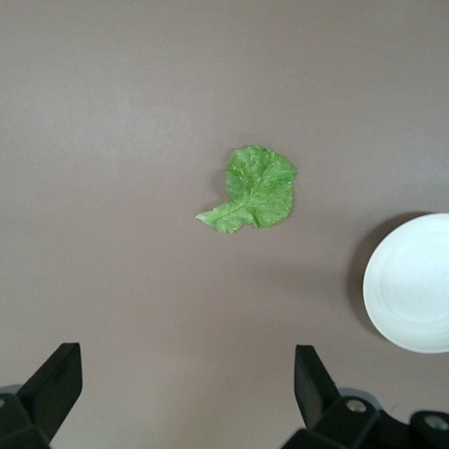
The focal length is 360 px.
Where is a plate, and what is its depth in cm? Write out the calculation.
Location: (435, 278)
Endpoints: (434, 214), (434, 352)
Span in pixels = 352 − 214 = 138 px
Actual span ≈ 22.4 cm
Depth = focal length × actual span / span in pixels = 360 × 22.4 / 138 = 58.4 cm
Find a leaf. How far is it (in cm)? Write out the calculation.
Location: (260, 175)
Endpoints: (232, 232), (277, 155)
Span in pixels = √((277 − 232)² + (232 − 155)²) = 89 px
Actual span ≈ 14.1 cm
Depth = focal length × actual span / span in pixels = 360 × 14.1 / 89 = 57.0 cm
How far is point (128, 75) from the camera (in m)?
0.564
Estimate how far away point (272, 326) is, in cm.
61.8
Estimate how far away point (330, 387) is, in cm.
11.7
